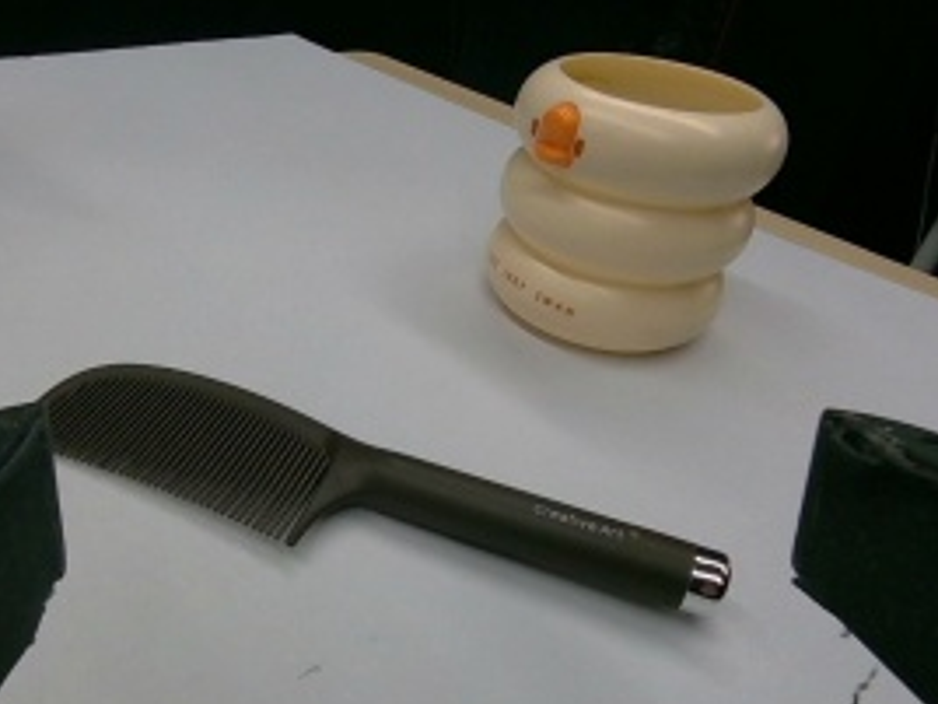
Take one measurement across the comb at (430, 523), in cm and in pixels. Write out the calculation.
Physical size ≈ 20.6 cm
Opposite edges: (49, 392), (674, 607)
Apparent size = √((674 − 49)² + (607 − 392)²) = 661 px
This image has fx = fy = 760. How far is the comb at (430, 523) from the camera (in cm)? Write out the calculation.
Distance = focal length × physical size ÷ apparent size = 760 × 20.6 ÷ 661 = 23.7 cm
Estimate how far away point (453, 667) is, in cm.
19.5
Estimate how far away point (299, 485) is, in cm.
22.7
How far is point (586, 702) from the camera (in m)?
0.190
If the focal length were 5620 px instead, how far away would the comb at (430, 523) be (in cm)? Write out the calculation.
Distance = focal length × physical size ÷ apparent size = 5620 × 20.6 ÷ 661 = 175.1 cm
